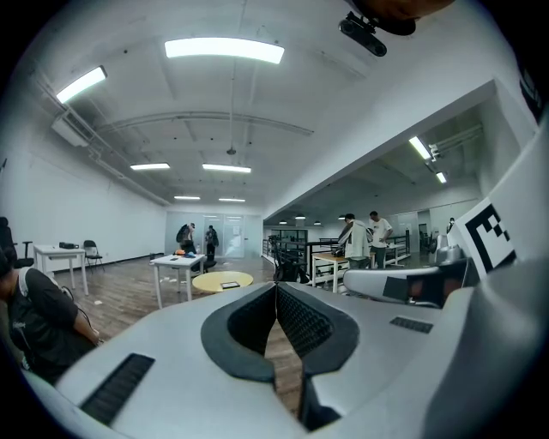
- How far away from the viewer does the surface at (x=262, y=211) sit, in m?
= 6.88
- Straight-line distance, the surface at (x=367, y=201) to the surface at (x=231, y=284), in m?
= 7.36
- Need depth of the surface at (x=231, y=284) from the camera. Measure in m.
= 1.06
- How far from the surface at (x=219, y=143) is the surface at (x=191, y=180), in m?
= 3.39
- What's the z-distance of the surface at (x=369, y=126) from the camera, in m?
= 1.29
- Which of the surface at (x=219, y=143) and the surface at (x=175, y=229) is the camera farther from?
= surface at (x=175, y=229)
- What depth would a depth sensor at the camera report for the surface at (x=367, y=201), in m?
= 6.03
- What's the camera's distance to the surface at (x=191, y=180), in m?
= 5.52
